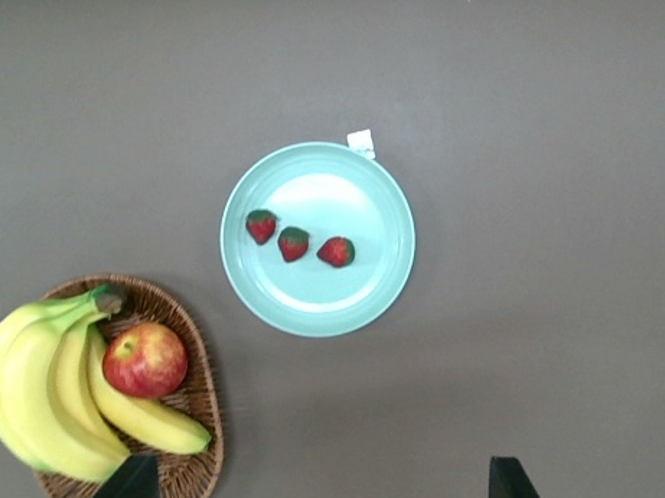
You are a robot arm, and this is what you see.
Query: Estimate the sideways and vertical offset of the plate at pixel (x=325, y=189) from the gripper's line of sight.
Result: Adjust 2.8 cm left and 9.5 cm up.
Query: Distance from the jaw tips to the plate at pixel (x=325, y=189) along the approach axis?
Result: 43.0 cm or so.
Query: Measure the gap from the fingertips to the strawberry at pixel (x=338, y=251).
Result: My estimate: 40.6 cm.
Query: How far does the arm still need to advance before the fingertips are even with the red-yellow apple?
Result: Approx. 36.3 cm.
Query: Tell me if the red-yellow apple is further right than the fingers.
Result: no
